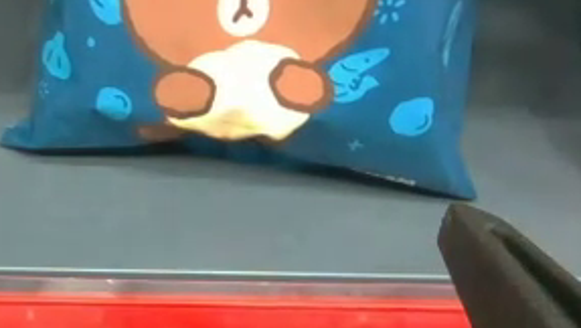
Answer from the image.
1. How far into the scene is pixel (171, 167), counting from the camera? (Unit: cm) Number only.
31.0
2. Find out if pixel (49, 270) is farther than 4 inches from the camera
Yes
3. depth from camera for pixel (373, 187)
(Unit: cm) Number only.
32.2
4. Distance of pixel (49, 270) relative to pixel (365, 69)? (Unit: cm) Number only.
14.4
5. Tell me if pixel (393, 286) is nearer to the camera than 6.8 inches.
No
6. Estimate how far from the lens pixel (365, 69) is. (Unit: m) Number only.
0.261
